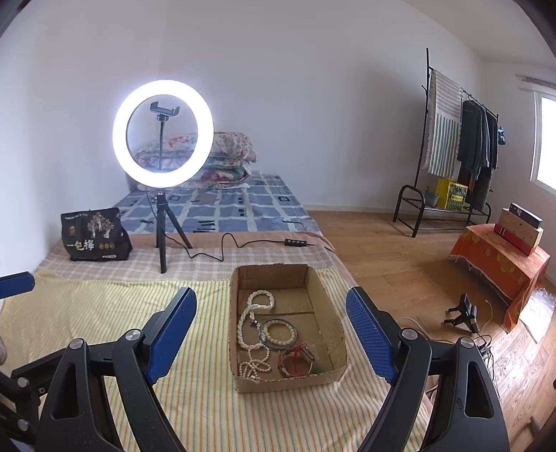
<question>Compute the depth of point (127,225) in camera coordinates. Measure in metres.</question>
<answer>Approximately 0.72 meters.</answer>
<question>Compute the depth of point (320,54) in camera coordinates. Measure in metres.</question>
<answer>Approximately 1.35 meters.</answer>
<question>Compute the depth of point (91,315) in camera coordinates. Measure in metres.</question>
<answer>Approximately 0.31 meters.</answer>
